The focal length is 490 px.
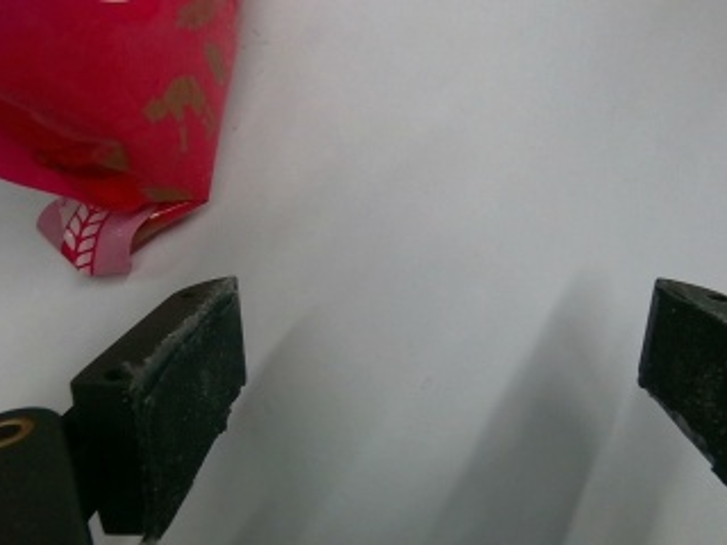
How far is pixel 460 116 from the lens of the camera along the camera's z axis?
0.480 ft

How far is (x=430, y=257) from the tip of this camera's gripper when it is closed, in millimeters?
17

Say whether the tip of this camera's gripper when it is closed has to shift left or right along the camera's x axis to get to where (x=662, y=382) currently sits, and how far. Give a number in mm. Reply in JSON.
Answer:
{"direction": "right", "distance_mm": 34}

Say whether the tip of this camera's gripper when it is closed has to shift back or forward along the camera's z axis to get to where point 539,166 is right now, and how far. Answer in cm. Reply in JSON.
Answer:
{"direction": "forward", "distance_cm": 2.8}

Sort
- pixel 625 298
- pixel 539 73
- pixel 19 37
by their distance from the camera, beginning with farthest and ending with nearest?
1. pixel 539 73
2. pixel 625 298
3. pixel 19 37

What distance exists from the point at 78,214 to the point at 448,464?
0.323 feet

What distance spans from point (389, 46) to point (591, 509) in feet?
0.467

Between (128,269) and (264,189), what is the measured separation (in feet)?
0.127

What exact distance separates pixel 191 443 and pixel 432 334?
2.35 inches

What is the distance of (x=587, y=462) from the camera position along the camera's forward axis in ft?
0.340

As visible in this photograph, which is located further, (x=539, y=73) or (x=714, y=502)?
(x=539, y=73)

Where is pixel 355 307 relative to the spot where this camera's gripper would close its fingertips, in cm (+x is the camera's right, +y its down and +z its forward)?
(-2.0, 0.2, 0.7)

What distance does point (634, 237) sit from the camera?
0.424 ft

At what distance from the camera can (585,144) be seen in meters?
0.143

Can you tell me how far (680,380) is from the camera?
8.0cm

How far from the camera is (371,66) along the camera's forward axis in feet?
0.506

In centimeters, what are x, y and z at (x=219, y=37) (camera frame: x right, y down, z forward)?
(-3.1, -5.2, 10.9)

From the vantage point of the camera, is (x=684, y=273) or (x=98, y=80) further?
(x=684, y=273)

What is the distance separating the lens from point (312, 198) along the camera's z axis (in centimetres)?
13.2

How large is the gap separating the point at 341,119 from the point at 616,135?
0.084m

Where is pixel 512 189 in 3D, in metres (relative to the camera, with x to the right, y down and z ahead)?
(0.042, -0.023, 0.135)

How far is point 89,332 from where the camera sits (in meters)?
0.114

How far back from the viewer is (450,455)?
0.104 metres

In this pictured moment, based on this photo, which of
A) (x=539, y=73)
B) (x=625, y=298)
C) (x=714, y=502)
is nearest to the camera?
(x=714, y=502)

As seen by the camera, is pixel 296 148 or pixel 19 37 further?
pixel 296 148

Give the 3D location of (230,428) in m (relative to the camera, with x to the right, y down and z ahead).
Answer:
(-0.028, 0.033, 0.106)

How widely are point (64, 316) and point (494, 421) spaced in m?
0.100
